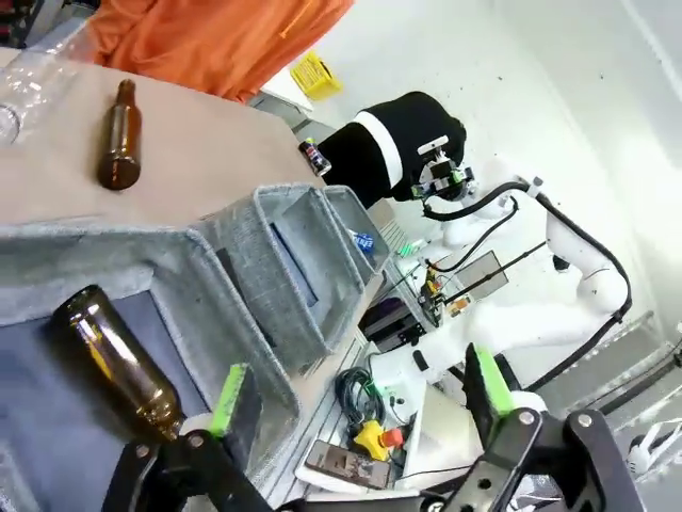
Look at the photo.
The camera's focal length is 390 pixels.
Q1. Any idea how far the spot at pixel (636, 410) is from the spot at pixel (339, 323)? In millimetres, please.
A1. 2841 millimetres

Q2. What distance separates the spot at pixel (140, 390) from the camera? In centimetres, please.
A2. 25.5 centimetres

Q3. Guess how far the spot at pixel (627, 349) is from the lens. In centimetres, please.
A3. 271.4 centimetres

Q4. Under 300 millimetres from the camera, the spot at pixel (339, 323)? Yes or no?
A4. No

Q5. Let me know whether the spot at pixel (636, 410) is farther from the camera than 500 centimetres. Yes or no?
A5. No

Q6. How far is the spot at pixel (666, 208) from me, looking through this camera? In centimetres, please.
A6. 221.9 centimetres

